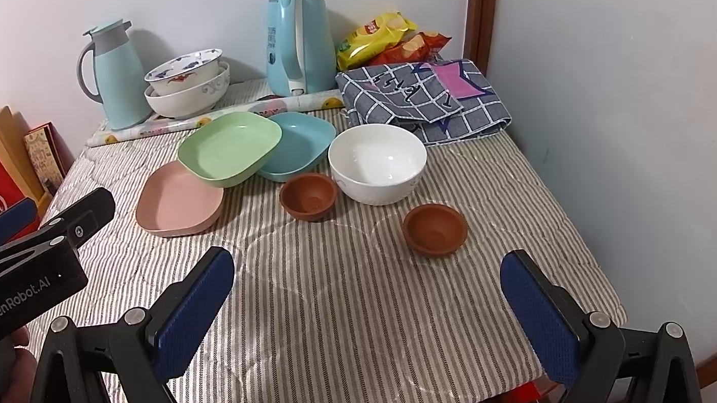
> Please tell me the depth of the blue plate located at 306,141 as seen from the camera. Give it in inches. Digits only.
19.6
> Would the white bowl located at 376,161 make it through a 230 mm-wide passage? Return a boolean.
true
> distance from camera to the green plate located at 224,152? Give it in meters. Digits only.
0.434
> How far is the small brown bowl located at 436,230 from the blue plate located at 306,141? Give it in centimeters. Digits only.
25.4
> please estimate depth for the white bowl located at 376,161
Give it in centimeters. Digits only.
43.2
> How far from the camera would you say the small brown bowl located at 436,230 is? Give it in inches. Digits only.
14.0
